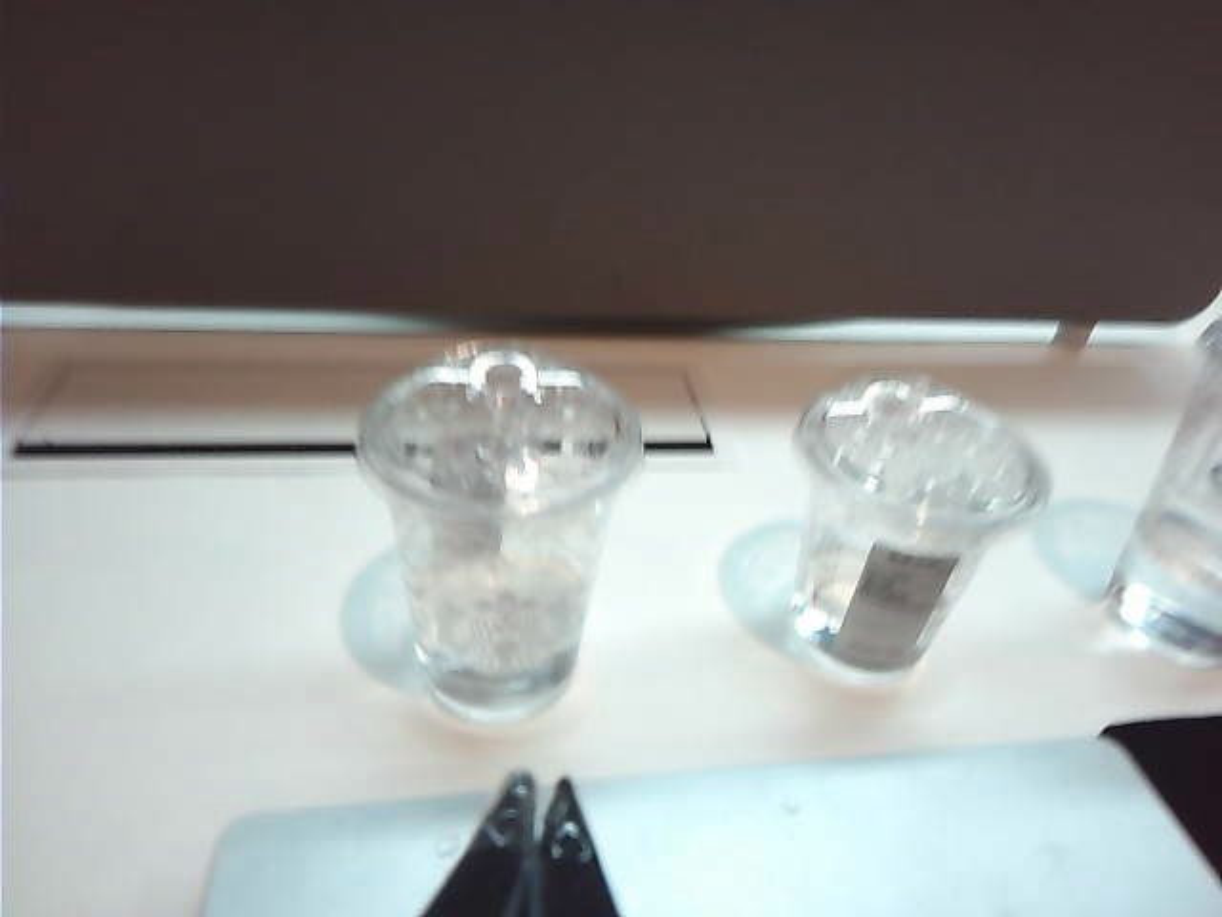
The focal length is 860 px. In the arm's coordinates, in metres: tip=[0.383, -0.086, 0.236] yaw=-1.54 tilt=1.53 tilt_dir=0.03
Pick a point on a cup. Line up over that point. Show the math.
Cup: at (499, 453)
Spot straight below the gripper: below the picture
Error right in the picture ≈ -0.030 m
Error up in the picture ≈ 0.186 m
Picture right, in the arm's axes = (cos(yaw), sin(yaw)) = (cos(-1.54), sin(-1.54)) = (0.031, -1.000)
Picture up, in the arm's axes = (-sin(yaw), cos(yaw)) = (1.000, 0.031)
Move = error right × picture right + error up × picture up = -0.030 × (0.031, -1.000) + 0.186 × (1.000, 0.031) = (0.185, 0.036) m
Goal = tip + move = (0.383, -0.086) + (0.185, 0.036) = (0.568, -0.050) m
Length of the move = √(0.185² + 0.036²) = 0.188 m
Lined up to begin with (within 0.02 m)? 0.188 ≥ 0.02, so no
